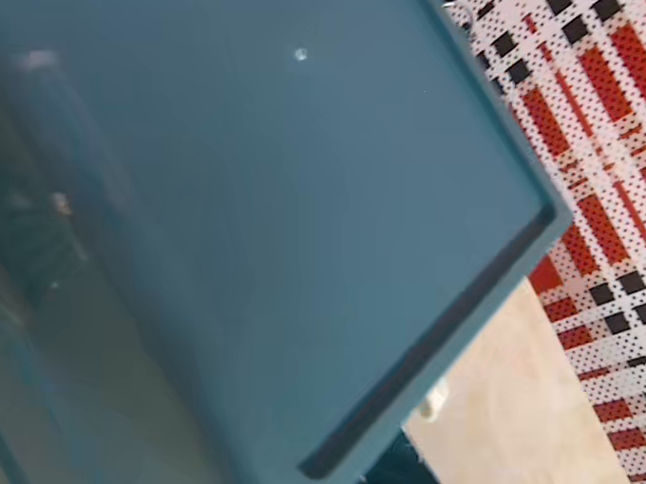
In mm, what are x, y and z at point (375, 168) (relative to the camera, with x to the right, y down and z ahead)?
(17, -23, 209)

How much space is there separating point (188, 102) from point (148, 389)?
70mm

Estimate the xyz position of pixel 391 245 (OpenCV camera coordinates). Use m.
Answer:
(0.021, 0.001, 0.200)

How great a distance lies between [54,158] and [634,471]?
0.710 m

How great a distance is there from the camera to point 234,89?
0.183 m

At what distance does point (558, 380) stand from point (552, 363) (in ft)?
0.050

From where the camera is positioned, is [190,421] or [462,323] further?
[462,323]

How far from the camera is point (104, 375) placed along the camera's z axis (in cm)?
16.3

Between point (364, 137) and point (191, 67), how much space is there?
0.062 m

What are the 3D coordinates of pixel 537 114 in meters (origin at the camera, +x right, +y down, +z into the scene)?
(0.219, -0.124, 0.653)

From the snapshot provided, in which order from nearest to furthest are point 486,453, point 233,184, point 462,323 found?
point 233,184 < point 462,323 < point 486,453

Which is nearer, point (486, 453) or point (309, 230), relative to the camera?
point (309, 230)

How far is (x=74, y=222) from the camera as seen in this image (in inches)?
5.69

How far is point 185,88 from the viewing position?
0.172 m

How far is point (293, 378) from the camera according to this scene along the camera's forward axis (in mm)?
161

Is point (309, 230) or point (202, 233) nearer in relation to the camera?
point (202, 233)

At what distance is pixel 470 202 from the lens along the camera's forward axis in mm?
233

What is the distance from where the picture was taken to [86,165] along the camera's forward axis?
0.145 m

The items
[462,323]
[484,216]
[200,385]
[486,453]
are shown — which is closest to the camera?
[200,385]

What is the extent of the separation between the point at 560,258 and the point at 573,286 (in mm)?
30

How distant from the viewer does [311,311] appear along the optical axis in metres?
0.172

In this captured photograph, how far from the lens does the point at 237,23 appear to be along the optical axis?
0.635ft

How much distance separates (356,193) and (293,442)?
7.6cm
